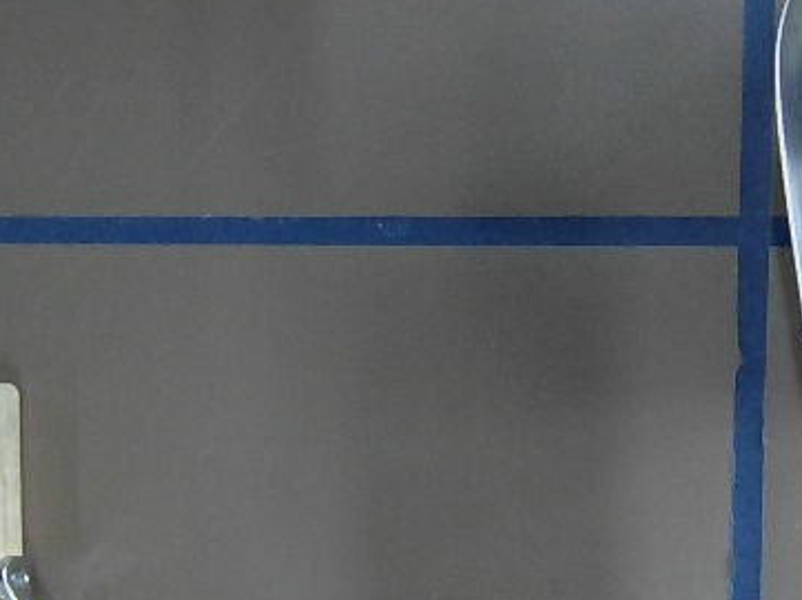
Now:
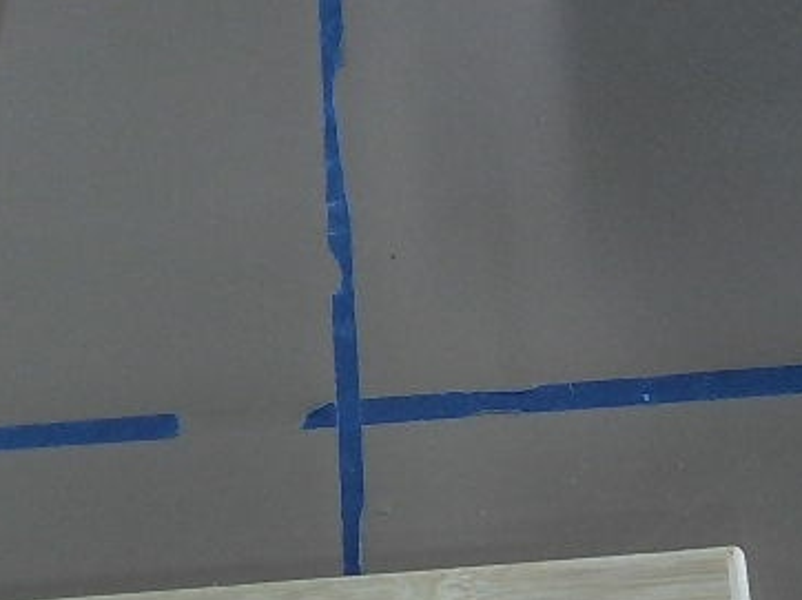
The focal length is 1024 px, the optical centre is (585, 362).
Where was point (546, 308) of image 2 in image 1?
out of view
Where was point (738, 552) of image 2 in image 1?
[5, 387]
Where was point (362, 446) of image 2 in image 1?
out of view
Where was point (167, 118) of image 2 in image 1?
out of view
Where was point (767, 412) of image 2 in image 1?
[52, 259]
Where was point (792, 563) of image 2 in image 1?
[60, 402]
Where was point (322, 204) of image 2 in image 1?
out of view
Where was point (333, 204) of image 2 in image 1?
out of view
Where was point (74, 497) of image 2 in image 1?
out of view
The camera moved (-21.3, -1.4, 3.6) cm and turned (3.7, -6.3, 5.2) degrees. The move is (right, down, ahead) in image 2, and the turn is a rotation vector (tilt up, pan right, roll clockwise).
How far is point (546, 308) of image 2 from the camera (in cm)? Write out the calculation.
Match in image 1: out of view, so can't triangulate
Estimated depth ≈ 37.1 cm
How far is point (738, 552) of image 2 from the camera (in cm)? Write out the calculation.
Match in image 1: (5, 387)
Lens distortion: small
Without the rotation = (5, 387) rotated by (-3.7, 6.3, -5.2) degrees = (150, 495)
Parallax in x = 150 - 738 = -588 px
Pixels from centre = 150 - 585 = -435 px
Depth = (focal length × move right - pixels from centre × move ahead) / parallax = (1024 × (-21.3) - (-435) × 3.6) / (-588) = (-21811.2 - (-1566)) / (-588) = -20245.2 / (-588) = 34.4 cm
